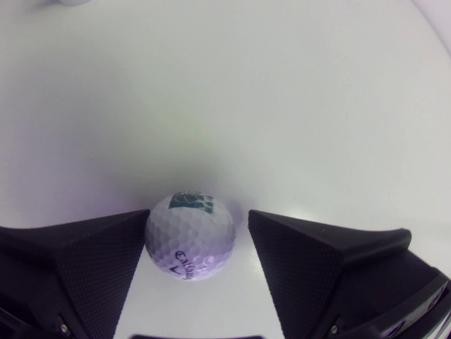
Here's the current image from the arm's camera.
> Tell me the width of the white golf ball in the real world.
Roughly 4.4 cm.
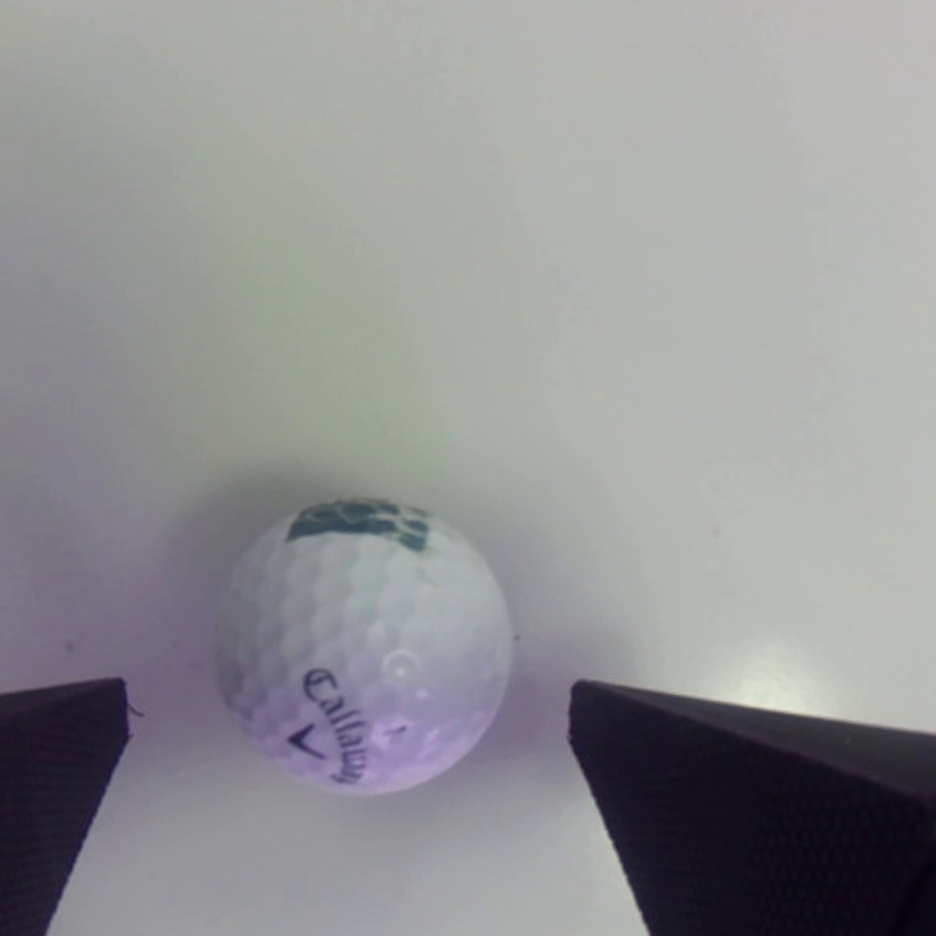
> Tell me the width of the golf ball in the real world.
Roughly 4.1 cm.
